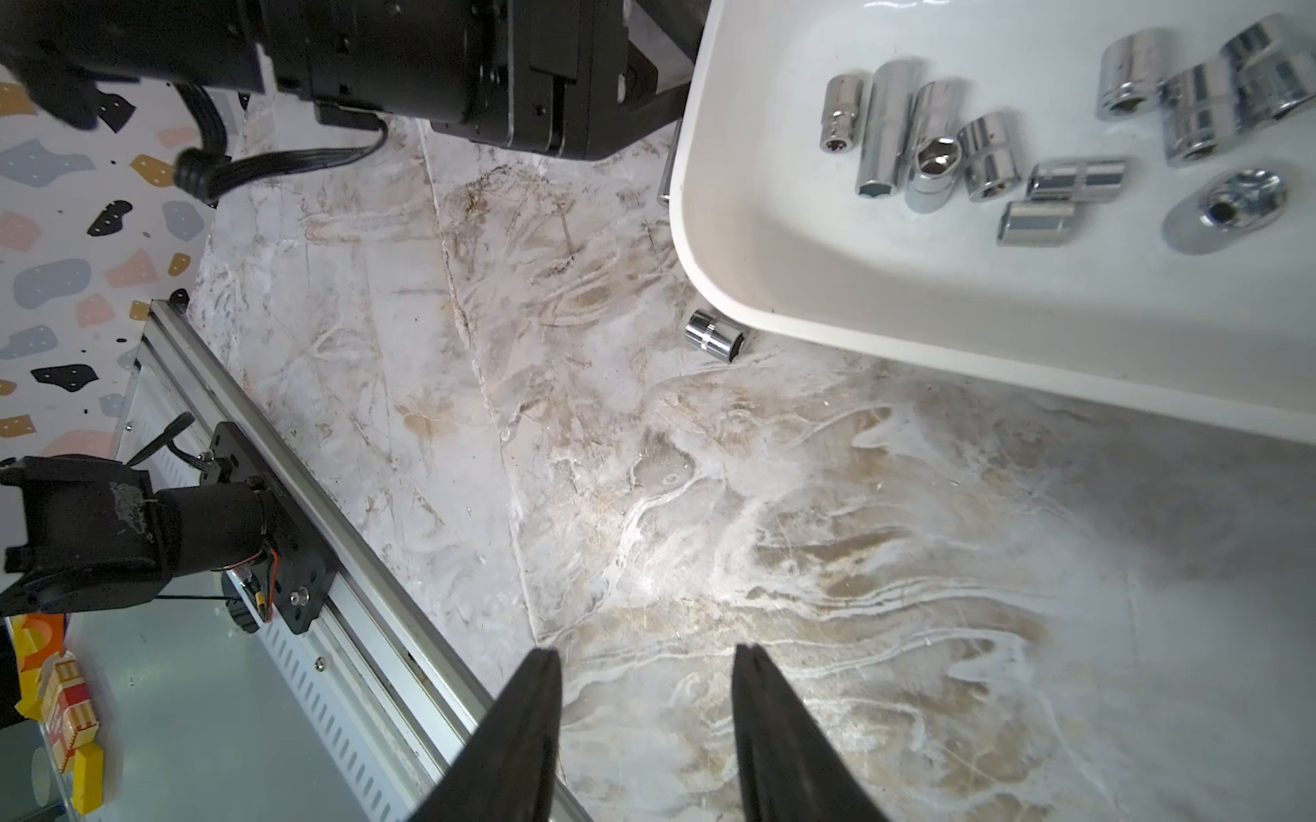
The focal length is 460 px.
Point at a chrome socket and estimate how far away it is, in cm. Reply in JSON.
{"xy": [984, 138], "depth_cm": 18.4}
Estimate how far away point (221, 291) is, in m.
0.451
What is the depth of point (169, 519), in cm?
33.0
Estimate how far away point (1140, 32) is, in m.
0.162
